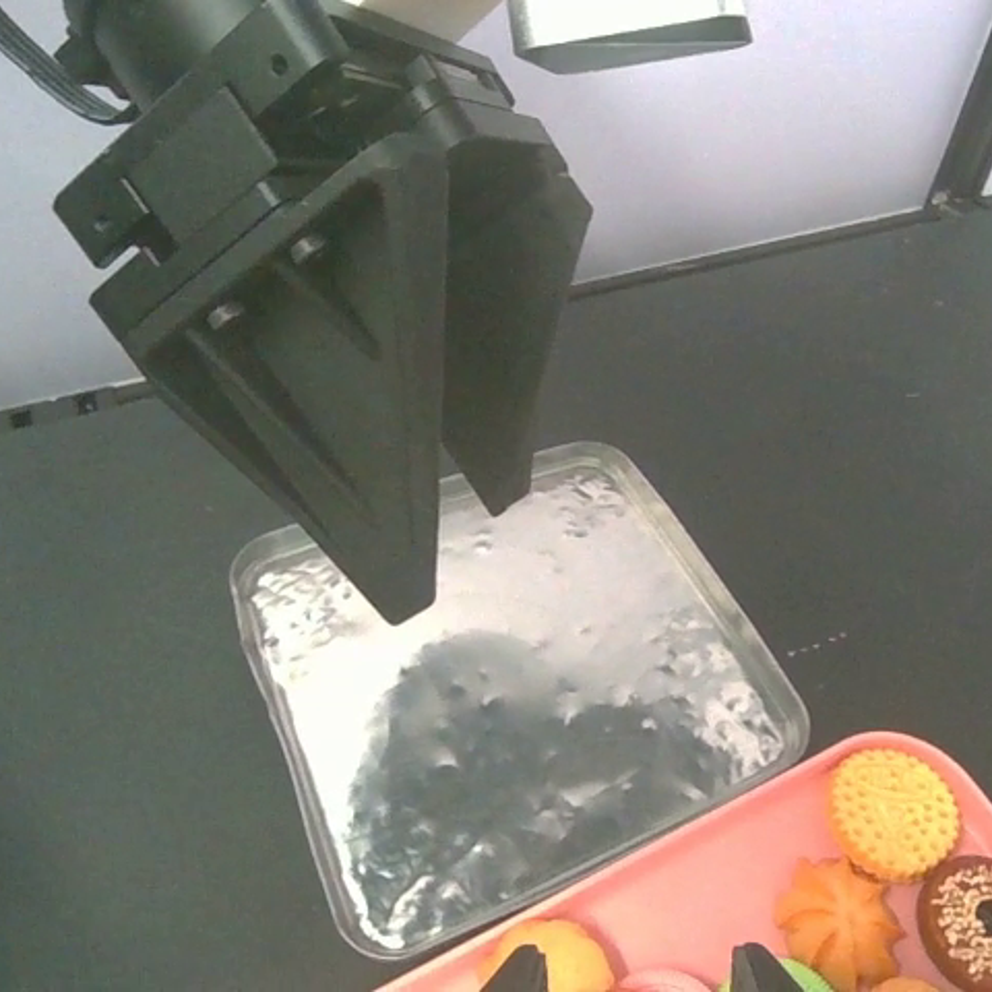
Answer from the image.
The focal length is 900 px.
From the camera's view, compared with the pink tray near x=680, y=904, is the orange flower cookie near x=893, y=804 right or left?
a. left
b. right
b
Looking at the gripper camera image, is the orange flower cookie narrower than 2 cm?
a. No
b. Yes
a
